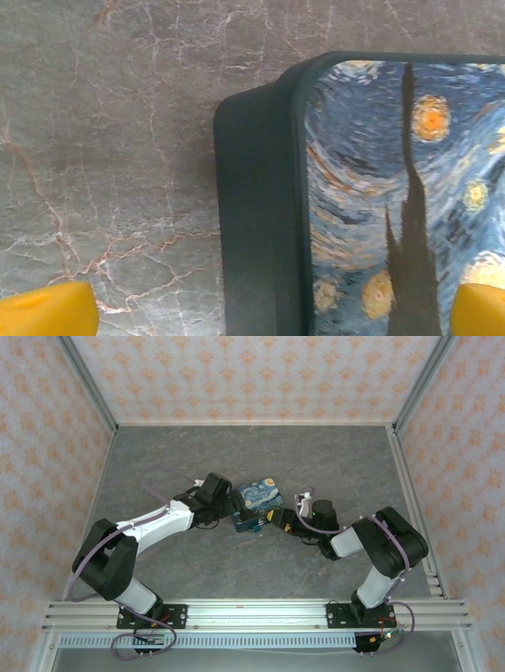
Q1. how much do we shift the wrist sideways to center the fingers on the box at x=433, y=217
Give it in mm. Roughly is fine. Use a full sentence.
A1. Relative to the jaws, the side-to-side position of the box at x=433, y=217 is 43 mm to the right.

Q2. How much farther forward along the tool axis is the box at x=433, y=217 than the fingertips? Give it in mm. Roughly is fine. Use a full sentence.
A2. Ignoring sideways offset, the box at x=433, y=217 is ahead of the fingertips along the tool axis by 18 mm.

